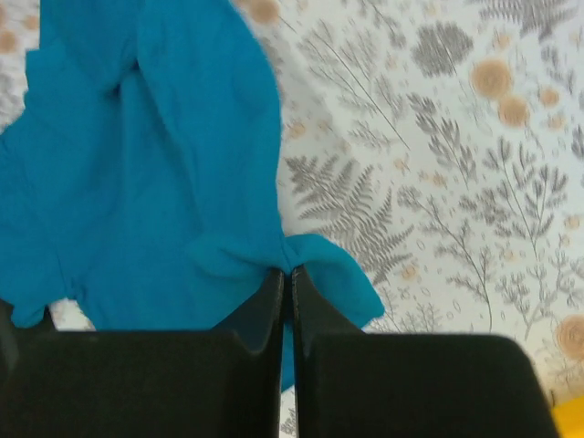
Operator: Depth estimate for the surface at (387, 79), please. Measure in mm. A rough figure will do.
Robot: 370 millimeters.
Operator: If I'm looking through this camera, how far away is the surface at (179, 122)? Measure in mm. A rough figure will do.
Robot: 264 millimeters.
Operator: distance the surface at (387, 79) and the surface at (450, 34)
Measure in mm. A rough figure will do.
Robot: 81 millimeters.
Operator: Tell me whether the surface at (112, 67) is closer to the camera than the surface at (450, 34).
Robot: Yes.
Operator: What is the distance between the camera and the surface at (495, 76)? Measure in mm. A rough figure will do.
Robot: 359 millimeters.
